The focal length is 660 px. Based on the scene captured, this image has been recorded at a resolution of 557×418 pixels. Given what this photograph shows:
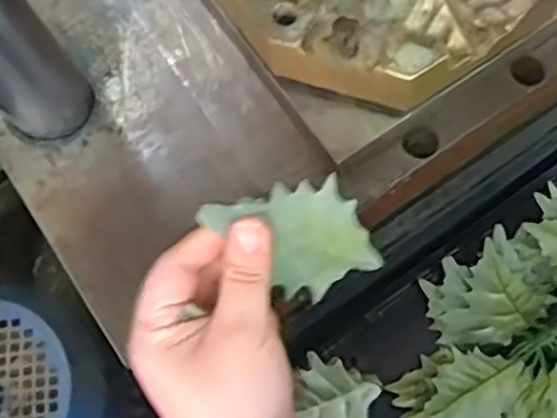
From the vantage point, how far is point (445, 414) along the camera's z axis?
42.0 cm

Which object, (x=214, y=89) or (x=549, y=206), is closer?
(x=214, y=89)

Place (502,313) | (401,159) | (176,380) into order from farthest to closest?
1. (502,313)
2. (401,159)
3. (176,380)

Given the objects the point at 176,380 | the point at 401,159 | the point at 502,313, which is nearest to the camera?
the point at 176,380

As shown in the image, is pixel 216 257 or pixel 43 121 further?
pixel 43 121

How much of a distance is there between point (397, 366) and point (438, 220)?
4.52 inches

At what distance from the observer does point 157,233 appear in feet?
1.30

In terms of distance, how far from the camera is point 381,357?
48.5cm

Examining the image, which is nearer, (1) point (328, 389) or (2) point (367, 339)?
(1) point (328, 389)

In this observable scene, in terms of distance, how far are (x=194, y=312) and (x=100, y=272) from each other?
0.335ft

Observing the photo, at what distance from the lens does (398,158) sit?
39.3 centimetres

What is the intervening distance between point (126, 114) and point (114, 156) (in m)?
0.03

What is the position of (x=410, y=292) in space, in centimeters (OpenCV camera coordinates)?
(10.1, 6.4, 49.6)

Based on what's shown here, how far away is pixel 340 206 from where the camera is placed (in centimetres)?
31.2

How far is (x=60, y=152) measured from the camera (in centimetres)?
41.9

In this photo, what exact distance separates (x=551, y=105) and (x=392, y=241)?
14.5cm

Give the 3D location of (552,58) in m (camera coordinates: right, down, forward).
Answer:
(0.174, -0.096, 0.408)

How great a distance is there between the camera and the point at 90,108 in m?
0.43

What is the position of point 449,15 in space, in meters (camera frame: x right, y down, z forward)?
(0.095, -0.107, 0.365)

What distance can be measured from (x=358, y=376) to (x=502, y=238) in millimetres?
170

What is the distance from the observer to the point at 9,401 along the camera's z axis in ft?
1.80

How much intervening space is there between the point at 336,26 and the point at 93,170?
0.17m

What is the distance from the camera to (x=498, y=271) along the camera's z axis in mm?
472
